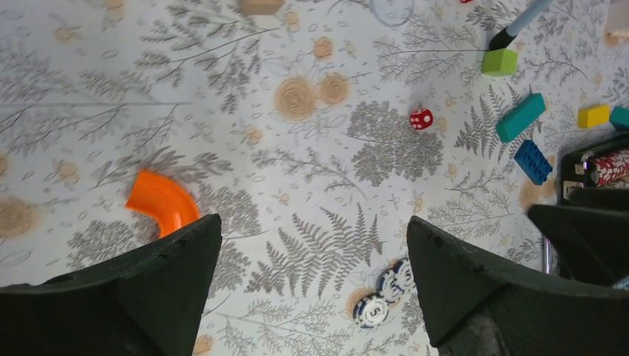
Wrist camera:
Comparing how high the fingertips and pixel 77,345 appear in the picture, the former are higher.
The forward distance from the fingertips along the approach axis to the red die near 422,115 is 18.9 centimetres.
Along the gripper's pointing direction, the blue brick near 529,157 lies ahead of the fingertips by 21.1 centimetres.
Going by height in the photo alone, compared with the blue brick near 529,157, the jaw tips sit lower.
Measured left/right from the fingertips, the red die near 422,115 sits 11.5 centimetres right.
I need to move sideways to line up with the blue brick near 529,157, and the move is 28.4 centimetres right.
